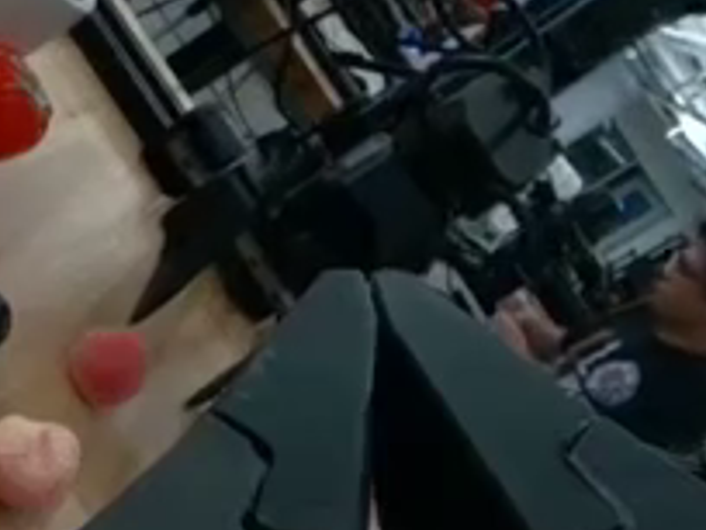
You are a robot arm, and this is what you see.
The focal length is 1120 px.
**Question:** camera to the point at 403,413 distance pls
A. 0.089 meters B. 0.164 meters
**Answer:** A

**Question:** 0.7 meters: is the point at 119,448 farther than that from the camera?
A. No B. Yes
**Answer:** A

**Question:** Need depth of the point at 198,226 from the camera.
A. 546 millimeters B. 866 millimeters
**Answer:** A

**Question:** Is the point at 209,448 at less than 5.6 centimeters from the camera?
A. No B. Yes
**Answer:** A

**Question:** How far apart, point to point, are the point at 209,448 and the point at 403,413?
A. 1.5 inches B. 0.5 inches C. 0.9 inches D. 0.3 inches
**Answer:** C

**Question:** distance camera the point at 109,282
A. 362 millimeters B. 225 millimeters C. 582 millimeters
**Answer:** C

